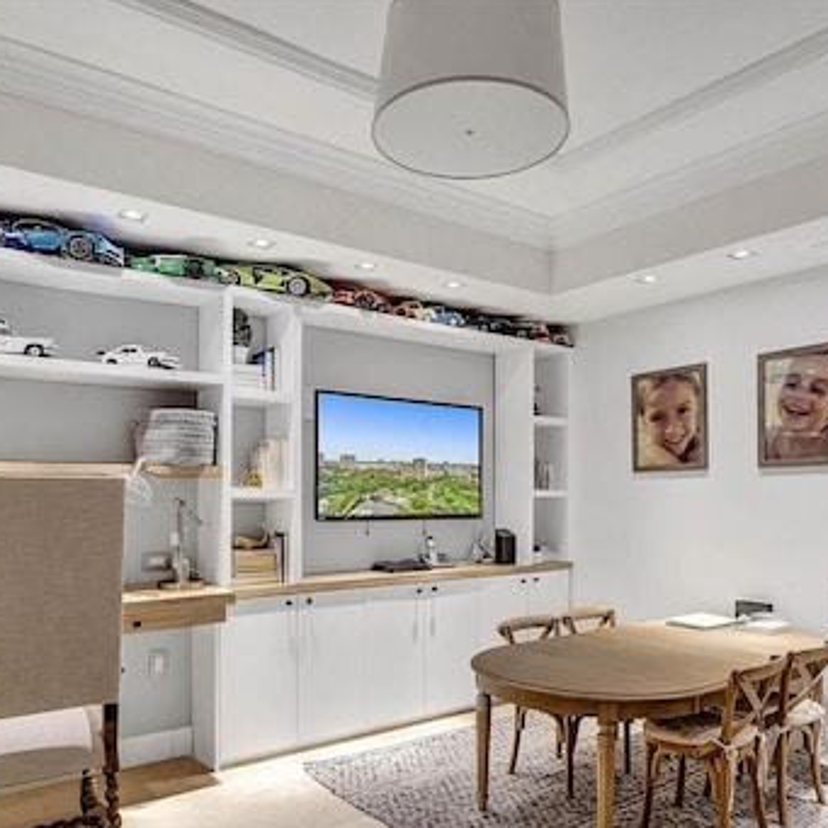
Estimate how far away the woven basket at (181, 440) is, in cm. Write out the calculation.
Opposite edges: (135, 437), (217, 437)
Physical size ≈ 37.6 cm
Size in pixels = 217 - 135 = 82 px
Focal length ≈ 780 px
Depth = focal length * physical size / size in pixels = 780 * 37.6 / 82 = 357.7 cm
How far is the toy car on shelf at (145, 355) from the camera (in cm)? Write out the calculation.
Opposite edges: (98, 353), (179, 360)
Physical size ≈ 37.6 cm
Size in pixels = sqrt((179 - 98)^2 + (360 - 353)^2) = 81 px
Depth = focal length * physical size / size in pixels = 780 * 37.6 / 81 = 362.1 cm
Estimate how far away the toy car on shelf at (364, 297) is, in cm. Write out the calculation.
Opposite edges: (330, 289), (392, 304)
Physical size ≈ 34.4 cm
Size in pixels = sqrt((392 - 330)^2 + (304 - 289)^2) = 64 px
Depth = focal length * physical size / size in pixels = 780 * 34.4 / 64 = 419.2 cm
